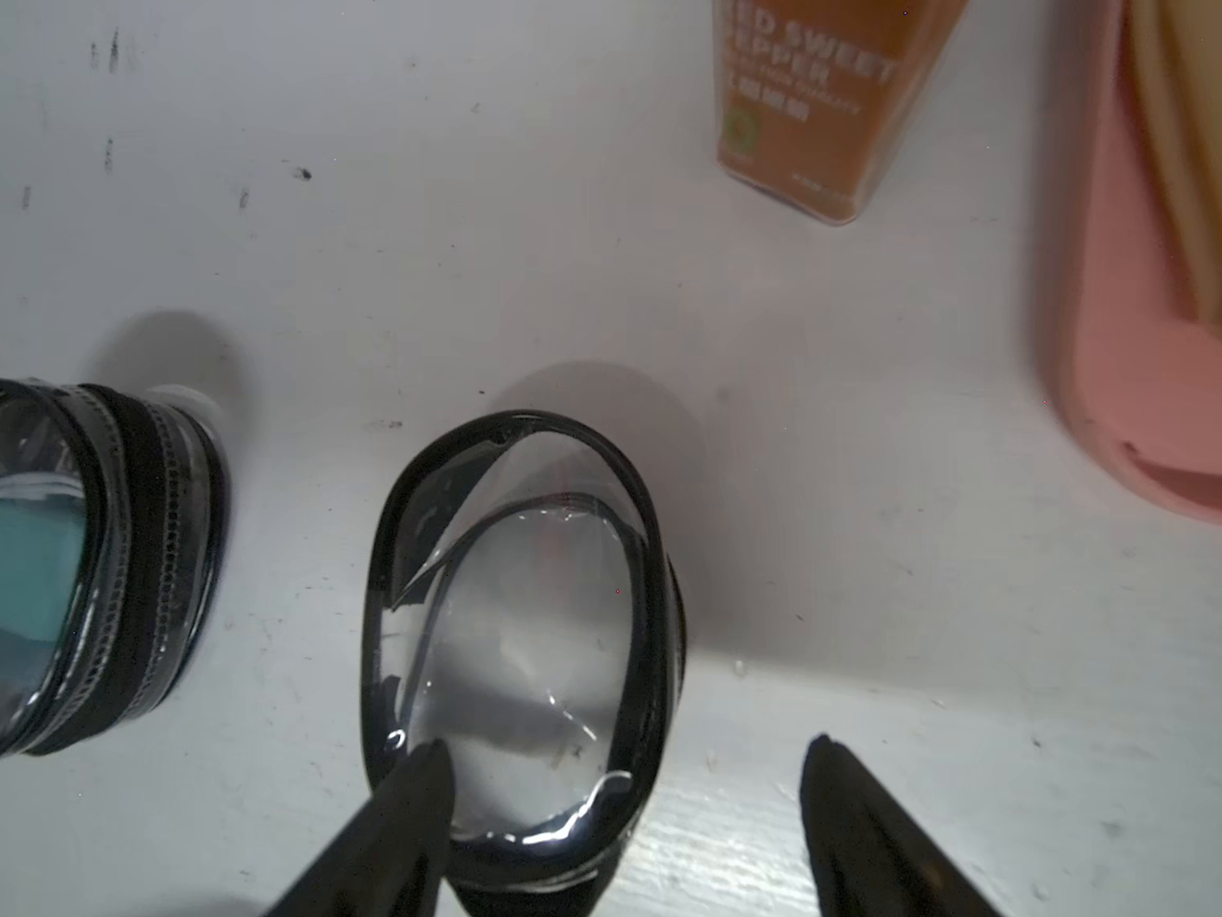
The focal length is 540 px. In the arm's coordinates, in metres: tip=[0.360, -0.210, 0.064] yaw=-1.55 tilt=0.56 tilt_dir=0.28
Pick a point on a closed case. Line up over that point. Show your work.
Closed case: at (53, 569)
Going straight down, the gripper lands at: (645, 705)
Gap right in the image: about -0.161 m
Gap up in the image: about 0.028 m
Image right, in the arm's axes = (cos(yaw), sin(yaw)) = (cos(-1.55), sin(-1.55)) = (0.021, -1.000)
Image up, in the arm's axes = (-sin(yaw), cos(yaw)) = (1.000, 0.021)
Move = gap right * image right + gap up * image up = -0.161 * (0.021, -1.000) + 0.028 * (1.000, 0.021) = (0.025, 0.162) m
Goal = tip + move = (0.360, -0.210) + (0.025, 0.162) = (0.385, -0.048) m
Distance to move = sqrt(0.025^2 + 0.162^2) = 0.164 m
Lined up already (within 0.02 m)? 0.164 >= 0.02, so no
